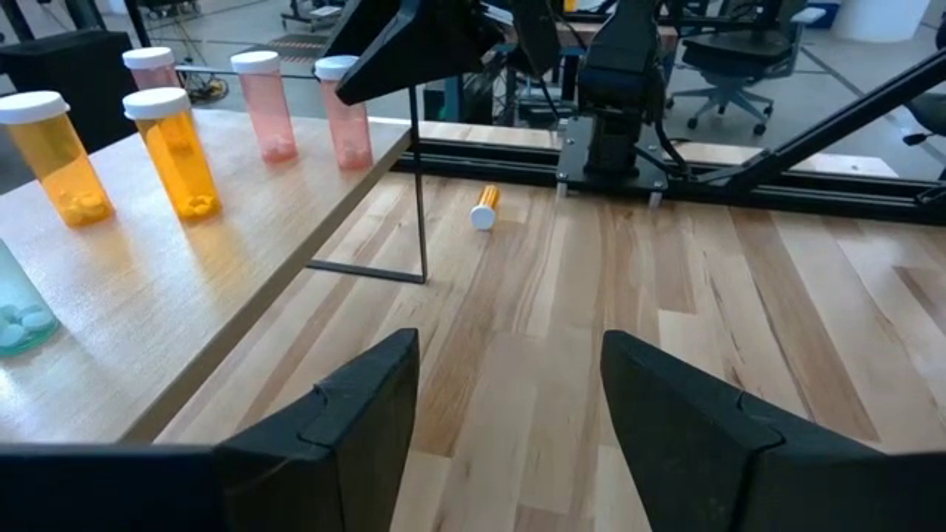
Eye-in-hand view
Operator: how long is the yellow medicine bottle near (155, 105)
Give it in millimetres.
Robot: 64mm.
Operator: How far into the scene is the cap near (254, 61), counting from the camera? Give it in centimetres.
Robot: 27.6cm.
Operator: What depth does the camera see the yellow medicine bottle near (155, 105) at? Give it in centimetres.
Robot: 21.4cm.
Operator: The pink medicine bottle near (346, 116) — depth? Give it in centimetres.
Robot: 27.6cm.
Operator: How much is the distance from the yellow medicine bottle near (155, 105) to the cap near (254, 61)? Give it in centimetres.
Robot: 8.0cm.
